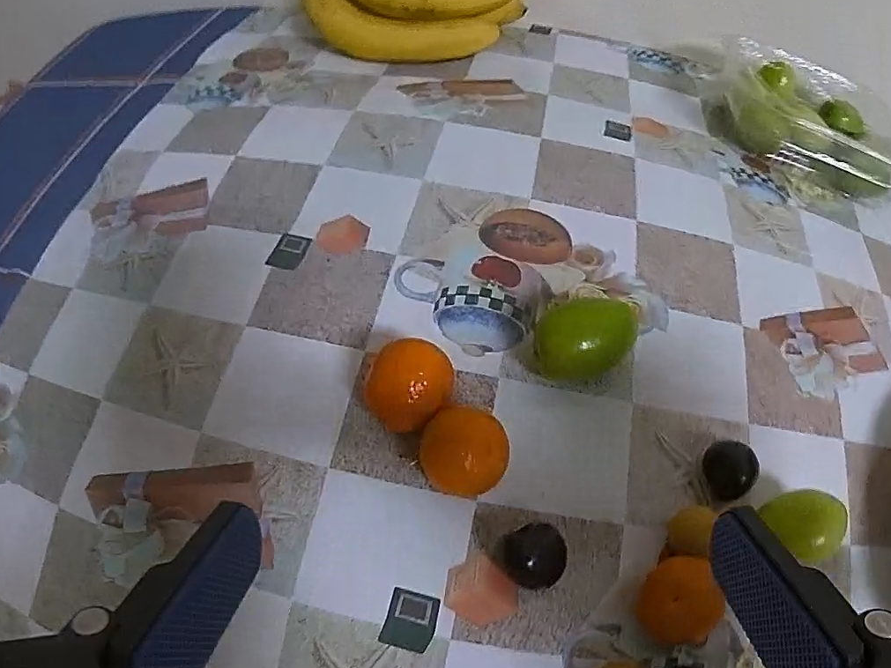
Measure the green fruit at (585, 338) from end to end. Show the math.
Physical size: about 3.7 cm
Opposite edges: (585, 298), (585, 380)
Size in the image = 380 - 298 = 82 px
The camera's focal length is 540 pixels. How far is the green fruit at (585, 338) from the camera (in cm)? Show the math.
Distance = focal length * physical size / size in the image = 540 * 3.7 / 82 = 24.4 cm
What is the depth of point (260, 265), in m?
0.276
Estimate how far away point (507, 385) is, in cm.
25.3
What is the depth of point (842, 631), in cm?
6.1
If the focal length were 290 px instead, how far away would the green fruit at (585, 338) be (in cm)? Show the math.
Distance = focal length * physical size / size in the image = 290 * 3.7 / 82 = 13.1 cm
